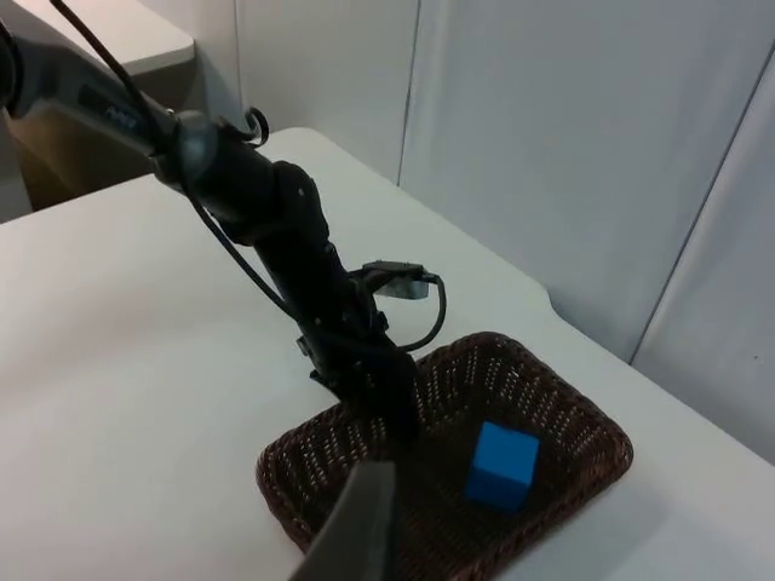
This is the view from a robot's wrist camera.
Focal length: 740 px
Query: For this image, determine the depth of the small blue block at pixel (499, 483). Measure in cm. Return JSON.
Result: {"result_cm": 62.7}
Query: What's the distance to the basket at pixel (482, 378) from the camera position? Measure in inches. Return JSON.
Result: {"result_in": 29.4}
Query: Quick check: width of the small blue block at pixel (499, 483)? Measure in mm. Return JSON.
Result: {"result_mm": 50}
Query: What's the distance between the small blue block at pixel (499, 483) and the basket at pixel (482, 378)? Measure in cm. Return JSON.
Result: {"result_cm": 14.3}
